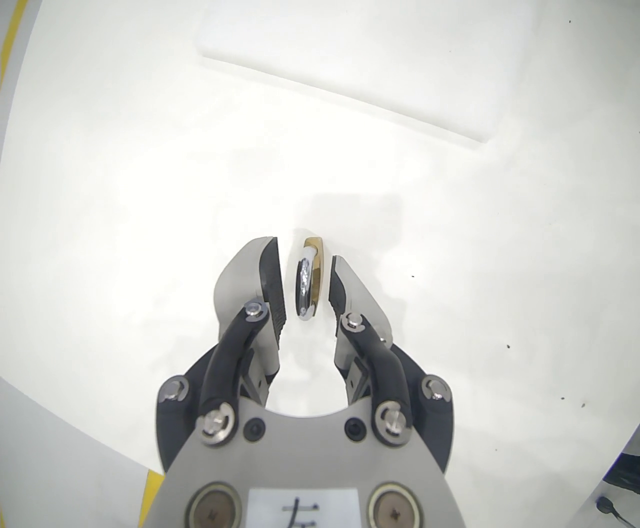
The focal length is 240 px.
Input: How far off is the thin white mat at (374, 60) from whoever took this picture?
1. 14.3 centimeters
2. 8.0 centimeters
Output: 1
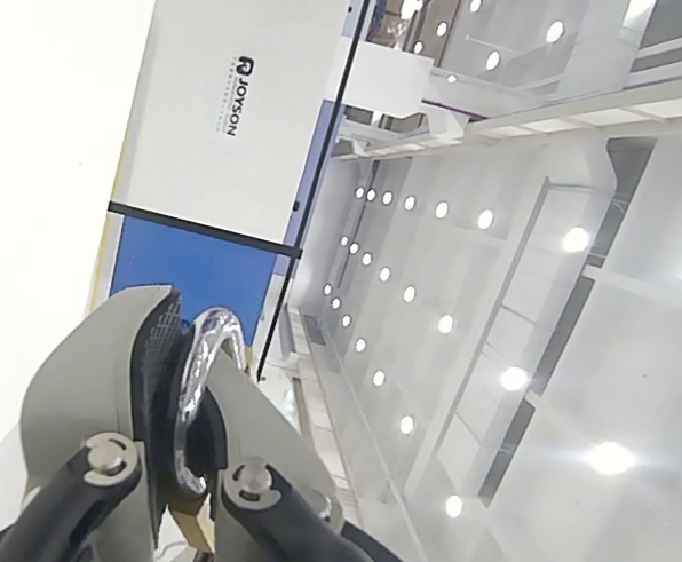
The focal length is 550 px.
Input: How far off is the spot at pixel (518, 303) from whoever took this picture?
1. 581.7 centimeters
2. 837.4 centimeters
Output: 2
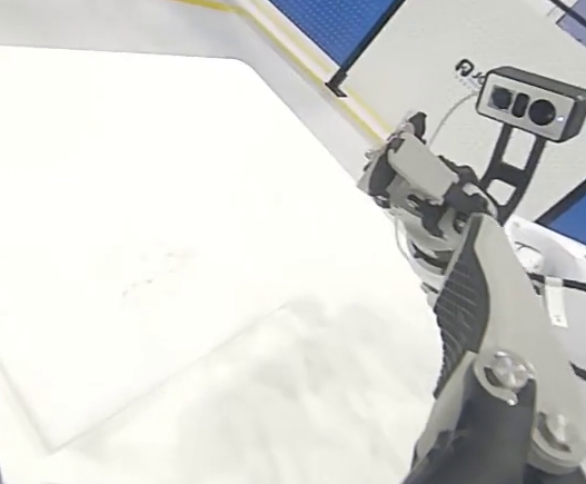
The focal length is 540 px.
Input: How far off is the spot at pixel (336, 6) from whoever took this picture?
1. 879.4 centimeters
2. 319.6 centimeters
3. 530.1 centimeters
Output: 2
